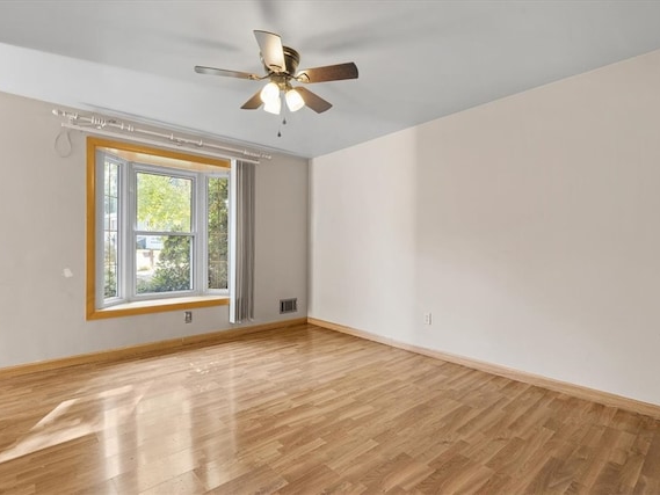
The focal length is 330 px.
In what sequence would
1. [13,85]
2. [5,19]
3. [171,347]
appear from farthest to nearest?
[171,347] → [13,85] → [5,19]

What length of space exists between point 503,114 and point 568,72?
0.55 m

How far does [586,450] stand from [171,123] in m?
4.52

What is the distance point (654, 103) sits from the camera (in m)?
2.41

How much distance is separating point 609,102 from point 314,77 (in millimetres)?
2275

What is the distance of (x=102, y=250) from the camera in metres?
3.51

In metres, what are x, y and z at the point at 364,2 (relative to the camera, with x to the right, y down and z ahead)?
(0.19, -1.39, 1.88)

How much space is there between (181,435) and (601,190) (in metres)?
3.48

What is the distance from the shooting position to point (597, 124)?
264 centimetres

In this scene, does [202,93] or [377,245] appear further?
[377,245]

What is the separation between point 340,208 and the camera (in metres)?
4.76

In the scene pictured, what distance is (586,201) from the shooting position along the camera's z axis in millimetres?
2688

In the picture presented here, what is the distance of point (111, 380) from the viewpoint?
284 cm

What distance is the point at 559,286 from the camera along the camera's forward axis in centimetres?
281

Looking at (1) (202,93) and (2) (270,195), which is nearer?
(1) (202,93)

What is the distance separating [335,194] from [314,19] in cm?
289

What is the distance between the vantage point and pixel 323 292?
4.99 m

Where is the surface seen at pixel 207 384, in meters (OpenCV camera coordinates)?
(-1.06, 1.17, 2.81)

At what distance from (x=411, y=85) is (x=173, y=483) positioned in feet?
10.5

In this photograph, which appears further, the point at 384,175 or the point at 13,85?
the point at 384,175

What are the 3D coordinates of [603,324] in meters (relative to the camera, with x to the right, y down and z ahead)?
(2.10, 0.59, 2.60)

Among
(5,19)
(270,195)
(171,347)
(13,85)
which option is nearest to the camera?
(5,19)

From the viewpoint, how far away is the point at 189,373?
3038 mm
